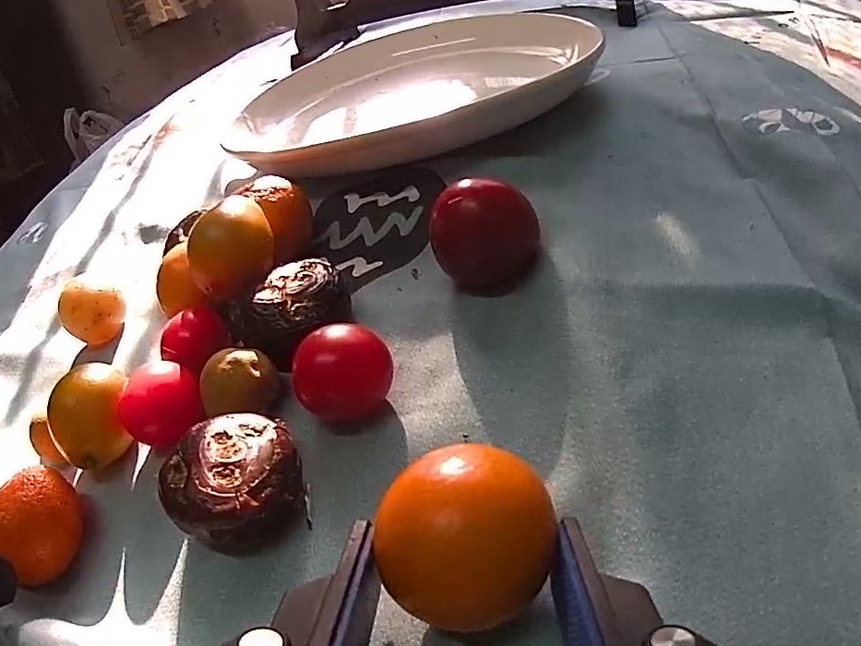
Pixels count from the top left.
If a hand at the photo's centre retreats from the smaller orange fruit @ 33,517, does it go right or left? -> right
If this image were mirrored top-to-bottom, would the smooth orange @ 464,525 then be to the right or left of the smaller orange fruit @ 33,517? -> right
Scanning this image right to left, as in Arabic, would you reach the blue cloth @ 848,376 before or after the centre? -> before
